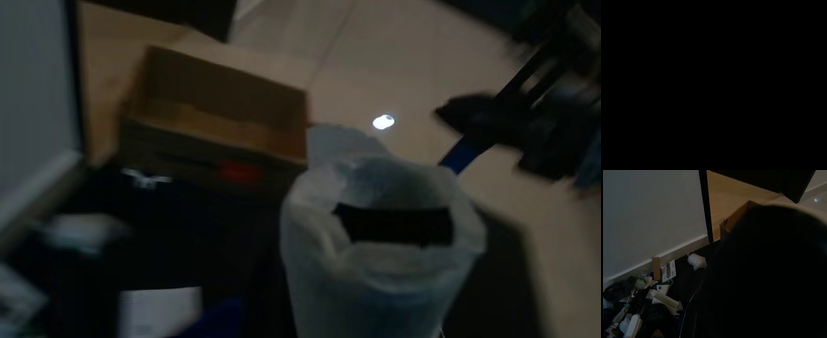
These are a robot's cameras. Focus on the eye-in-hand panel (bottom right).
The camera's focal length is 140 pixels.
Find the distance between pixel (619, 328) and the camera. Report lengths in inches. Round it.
about 25 in
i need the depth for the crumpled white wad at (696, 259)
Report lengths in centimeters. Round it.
about 77 cm
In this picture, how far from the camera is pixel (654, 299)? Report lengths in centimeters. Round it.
about 67 cm
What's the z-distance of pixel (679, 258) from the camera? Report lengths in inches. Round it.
about 34 in
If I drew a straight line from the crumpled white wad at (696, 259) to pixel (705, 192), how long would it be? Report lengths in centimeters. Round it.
about 35 cm
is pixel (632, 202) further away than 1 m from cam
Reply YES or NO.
NO
